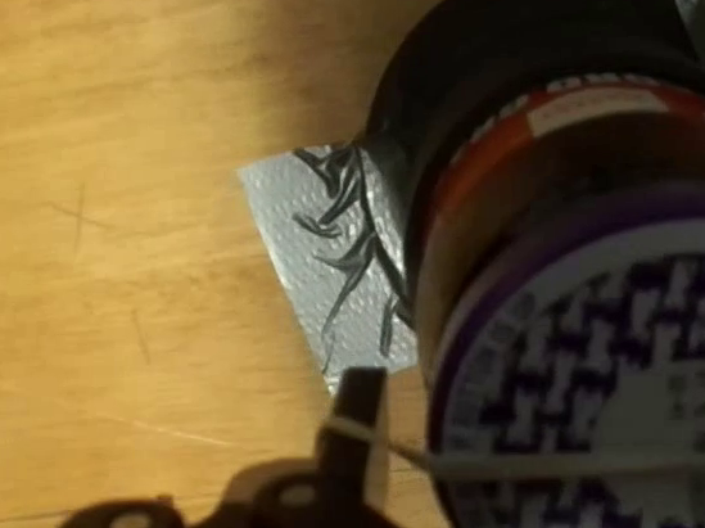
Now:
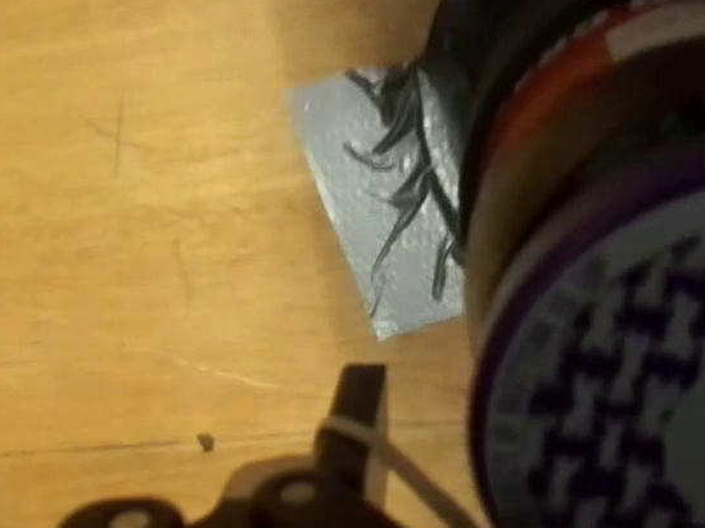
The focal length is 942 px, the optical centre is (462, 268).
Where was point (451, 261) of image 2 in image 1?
[396, 319]
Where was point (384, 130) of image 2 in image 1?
[330, 201]
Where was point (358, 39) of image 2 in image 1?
[304, 121]
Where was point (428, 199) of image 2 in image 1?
[373, 263]
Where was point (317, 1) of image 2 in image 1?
[266, 88]
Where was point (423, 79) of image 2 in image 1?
[364, 155]
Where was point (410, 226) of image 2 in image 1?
[357, 288]
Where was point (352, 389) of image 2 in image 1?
on the gripper
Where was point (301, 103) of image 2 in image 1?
[251, 180]
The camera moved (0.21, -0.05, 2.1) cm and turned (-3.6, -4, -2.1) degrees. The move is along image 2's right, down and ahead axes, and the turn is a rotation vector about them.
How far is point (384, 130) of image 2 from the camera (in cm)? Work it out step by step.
In image 1: (330, 201)
Lens distortion: small
With the camera's turn undone = (330, 201) rotated by (3.6, 4, 2.1) degrees = (399, 138)
Shift in x = 399 - 384 = 15 px
Pixels from centre = 399 - 462 = -63 px
Depth = (focal length * move right - pixels from centre * move ahead) / shift = (942 * 0.21 - (-63) * 2.1) / 15 = (197.82 - (-132.3)) / 15 = 330.12 / 15 = 22.0 cm
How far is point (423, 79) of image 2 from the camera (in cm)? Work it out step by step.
In image 1: (364, 155)
Lens distortion: small
With the camera's turn undone = (364, 155) rotated by (3.6, 4, 2.1) degrees = (435, 93)
Shift in y = 93 - 79 = 14 px
Pixels from centre = 93 - 268 = -175 px
Depth = (focal length * move down - pixels from centre * move ahead) / shift = (942 * (-0.05) - (-175) * 2.1) / 14 = (-47.1 - (-367.5)) / 14 = 320.4 / 14 = 22.9 cm
